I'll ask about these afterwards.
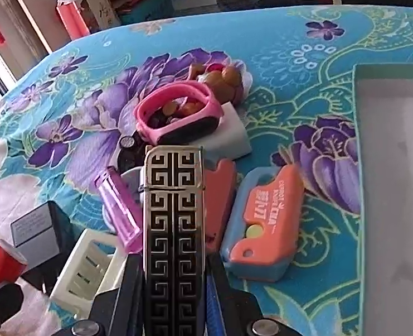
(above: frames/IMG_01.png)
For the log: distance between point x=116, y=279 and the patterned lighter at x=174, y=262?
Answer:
As the crow flies, point x=116, y=279 to the patterned lighter at x=174, y=262 is 3.6 inches.
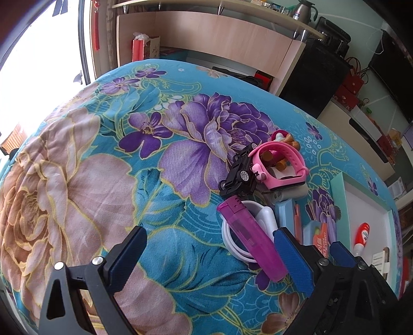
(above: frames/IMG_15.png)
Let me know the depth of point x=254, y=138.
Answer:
Point x=254, y=138 sits 8.6 inches from the camera.
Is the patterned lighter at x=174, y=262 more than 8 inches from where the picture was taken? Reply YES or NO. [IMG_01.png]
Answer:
NO
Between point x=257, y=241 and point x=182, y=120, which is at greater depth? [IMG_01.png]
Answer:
Ranking point x=257, y=241 and point x=182, y=120 by depth, the farther comes out as point x=182, y=120.
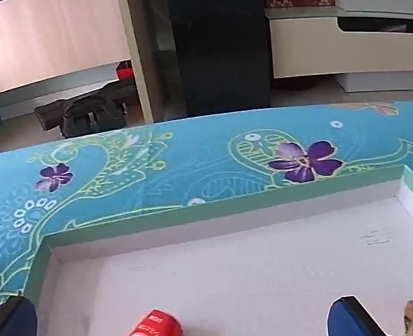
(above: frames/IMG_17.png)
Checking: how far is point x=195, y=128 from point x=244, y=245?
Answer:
Measured in 3D, the distance from point x=195, y=128 to point x=244, y=245 is 6.6 inches.
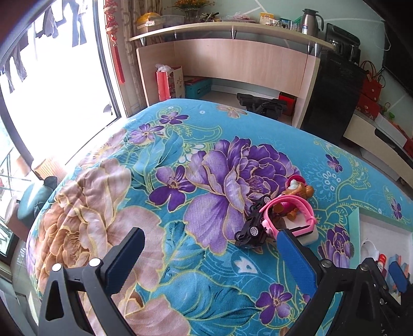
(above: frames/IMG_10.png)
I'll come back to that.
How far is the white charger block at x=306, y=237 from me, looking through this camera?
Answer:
The camera sees the white charger block at x=306, y=237 at a depth of 6.0 inches.
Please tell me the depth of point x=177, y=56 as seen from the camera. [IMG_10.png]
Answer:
Along the camera's viewing axis, point x=177, y=56 is 45.9 inches out.
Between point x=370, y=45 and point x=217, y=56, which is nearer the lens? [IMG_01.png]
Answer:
Comparing point x=217, y=56 with point x=370, y=45, the nearer to the camera is point x=370, y=45.
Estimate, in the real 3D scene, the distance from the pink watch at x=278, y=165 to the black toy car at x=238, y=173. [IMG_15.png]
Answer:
The vector from the pink watch at x=278, y=165 to the black toy car at x=238, y=173 has a length of 2.1 inches.
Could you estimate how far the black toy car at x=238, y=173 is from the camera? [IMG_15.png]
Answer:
The z-distance from the camera to the black toy car at x=238, y=173 is 5.6 inches.
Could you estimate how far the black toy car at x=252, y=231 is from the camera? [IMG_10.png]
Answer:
The camera sees the black toy car at x=252, y=231 at a depth of 6.1 inches.
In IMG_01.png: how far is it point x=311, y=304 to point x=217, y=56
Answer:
The 3D distance between point x=311, y=304 and point x=217, y=56 comes to 11.0 inches.
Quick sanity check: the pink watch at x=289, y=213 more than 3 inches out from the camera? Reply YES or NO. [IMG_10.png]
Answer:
YES
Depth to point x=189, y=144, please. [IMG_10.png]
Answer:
From the lens, point x=189, y=144 is about 11.1 inches away.
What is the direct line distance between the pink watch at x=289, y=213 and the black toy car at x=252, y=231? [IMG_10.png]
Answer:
The pink watch at x=289, y=213 and the black toy car at x=252, y=231 sit about 2.0 inches from each other.
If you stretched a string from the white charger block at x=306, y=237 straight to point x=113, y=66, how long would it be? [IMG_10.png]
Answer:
distance from the white charger block at x=306, y=237 to point x=113, y=66 is roughly 59.0 inches
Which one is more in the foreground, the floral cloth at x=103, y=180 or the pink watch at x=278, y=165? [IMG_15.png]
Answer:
The nearer to the camera, of the floral cloth at x=103, y=180 and the pink watch at x=278, y=165, is the floral cloth.
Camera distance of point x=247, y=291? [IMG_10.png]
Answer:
Point x=247, y=291 is at a depth of 5.5 inches.
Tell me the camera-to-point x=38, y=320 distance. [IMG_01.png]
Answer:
The camera sees point x=38, y=320 at a depth of 7.6 inches.
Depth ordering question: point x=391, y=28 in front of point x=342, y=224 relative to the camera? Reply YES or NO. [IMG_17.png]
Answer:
NO
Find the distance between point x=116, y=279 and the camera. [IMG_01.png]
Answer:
From where the picture was taken, point x=116, y=279 is about 7.1 inches away.
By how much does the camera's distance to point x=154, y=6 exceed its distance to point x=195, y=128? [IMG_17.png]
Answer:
Relative to point x=195, y=128, point x=154, y=6 is further back by 37.9 inches.
